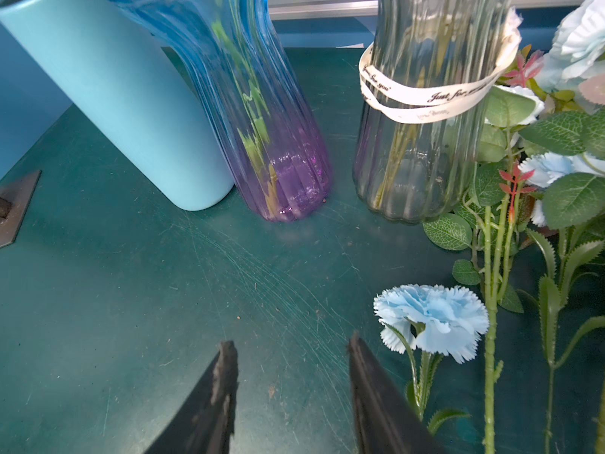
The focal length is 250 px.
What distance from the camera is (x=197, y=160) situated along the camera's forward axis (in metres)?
0.268

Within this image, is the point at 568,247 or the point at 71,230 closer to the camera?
the point at 568,247

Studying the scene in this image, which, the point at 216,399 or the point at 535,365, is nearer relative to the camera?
the point at 216,399

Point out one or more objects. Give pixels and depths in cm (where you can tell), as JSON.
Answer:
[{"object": "blue flowers", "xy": [431, 318], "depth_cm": 17.8}, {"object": "cream ribbon", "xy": [435, 97], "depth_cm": 15.1}, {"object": "mat", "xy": [112, 299], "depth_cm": 29.3}, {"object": "clear glass vase", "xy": [423, 165]}]

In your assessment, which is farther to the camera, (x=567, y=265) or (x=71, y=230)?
(x=71, y=230)

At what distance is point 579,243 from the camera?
0.664ft

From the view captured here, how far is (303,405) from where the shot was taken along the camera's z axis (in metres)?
0.214

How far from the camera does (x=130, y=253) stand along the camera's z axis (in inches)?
12.53

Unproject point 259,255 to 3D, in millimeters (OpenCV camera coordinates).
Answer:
(-49, 29, 282)

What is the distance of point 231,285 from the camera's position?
27.2 cm

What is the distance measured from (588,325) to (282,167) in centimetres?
23.9

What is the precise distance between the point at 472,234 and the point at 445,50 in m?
0.159

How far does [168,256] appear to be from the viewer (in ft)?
1.000

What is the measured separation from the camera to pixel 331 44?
413mm

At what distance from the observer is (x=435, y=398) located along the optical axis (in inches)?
7.94

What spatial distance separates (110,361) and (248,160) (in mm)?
246

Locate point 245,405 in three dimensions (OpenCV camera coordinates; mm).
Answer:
(-50, 142, 221)

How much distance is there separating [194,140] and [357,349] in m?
0.243
